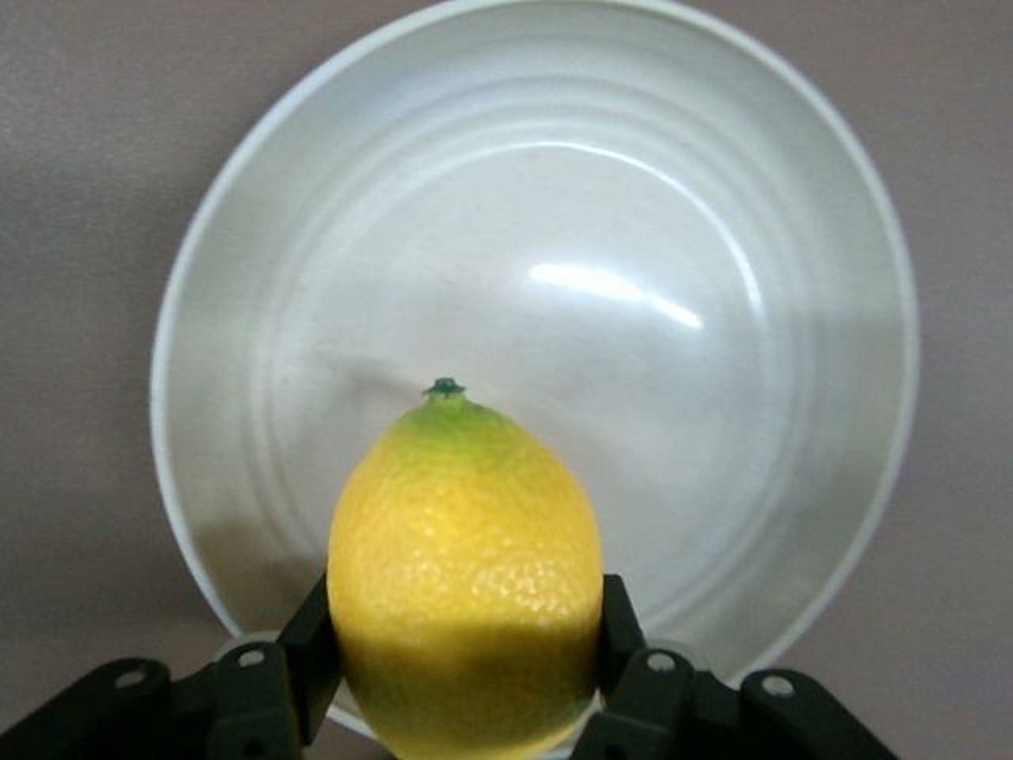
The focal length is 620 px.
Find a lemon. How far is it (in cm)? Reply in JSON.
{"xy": [466, 547], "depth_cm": 11.3}
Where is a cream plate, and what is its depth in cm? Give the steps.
Pixel: (589, 209)
Edges: (168, 290), (915, 364)
Size in pixels = √((915 − 168)² + (364 − 290)²) = 751 px
True size ≈ 19.7 cm
Distance = focal length × true size / size in pixels = 620 × 19.7 / 751 = 16.3 cm
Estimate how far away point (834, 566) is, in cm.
17.9
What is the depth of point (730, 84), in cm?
14.6
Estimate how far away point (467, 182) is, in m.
0.15
